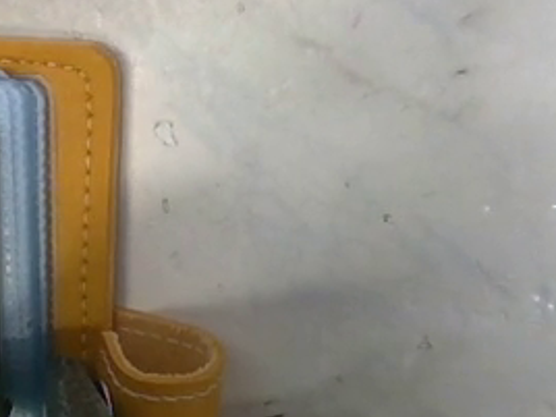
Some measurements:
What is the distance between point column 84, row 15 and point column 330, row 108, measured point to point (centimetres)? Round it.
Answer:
4
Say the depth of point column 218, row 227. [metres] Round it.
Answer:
0.14
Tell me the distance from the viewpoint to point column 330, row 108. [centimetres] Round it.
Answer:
13
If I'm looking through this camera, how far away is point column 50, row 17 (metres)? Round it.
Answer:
0.13
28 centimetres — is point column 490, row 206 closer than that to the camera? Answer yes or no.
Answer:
Yes.
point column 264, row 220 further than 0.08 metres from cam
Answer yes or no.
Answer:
Yes.
